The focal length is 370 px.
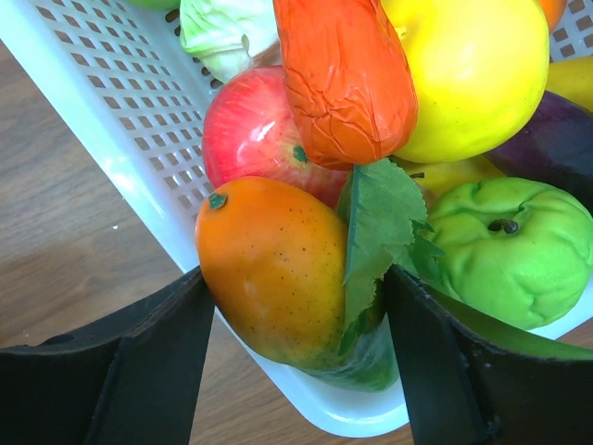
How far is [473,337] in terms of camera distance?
2.94 inches

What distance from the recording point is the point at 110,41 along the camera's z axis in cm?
17.7

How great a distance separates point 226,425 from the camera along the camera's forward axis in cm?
29.0

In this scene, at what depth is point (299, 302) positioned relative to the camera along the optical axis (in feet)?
0.360

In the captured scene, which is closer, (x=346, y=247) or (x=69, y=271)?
(x=346, y=247)

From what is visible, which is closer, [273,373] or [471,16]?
[471,16]

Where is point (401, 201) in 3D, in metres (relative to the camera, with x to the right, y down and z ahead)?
(0.032, -0.009, 0.120)

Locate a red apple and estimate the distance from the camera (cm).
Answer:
[250, 130], 14.5 cm

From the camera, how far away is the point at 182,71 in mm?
227

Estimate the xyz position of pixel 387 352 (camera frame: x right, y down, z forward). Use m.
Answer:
(0.032, 0.047, 0.138)

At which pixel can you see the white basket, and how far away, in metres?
[119, 121], 0.150 metres

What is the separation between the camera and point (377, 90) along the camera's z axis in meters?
0.107

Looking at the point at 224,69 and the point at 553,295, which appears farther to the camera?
the point at 224,69

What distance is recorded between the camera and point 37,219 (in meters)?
0.250

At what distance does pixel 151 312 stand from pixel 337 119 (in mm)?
75

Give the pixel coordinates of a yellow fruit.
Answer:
(477, 73)

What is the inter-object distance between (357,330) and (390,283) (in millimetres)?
26

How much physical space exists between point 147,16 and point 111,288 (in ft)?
0.603

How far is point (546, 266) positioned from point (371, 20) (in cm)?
10.3

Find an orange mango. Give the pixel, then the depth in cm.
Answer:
(273, 269), 10.9 cm

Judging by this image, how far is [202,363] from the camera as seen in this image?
128 millimetres
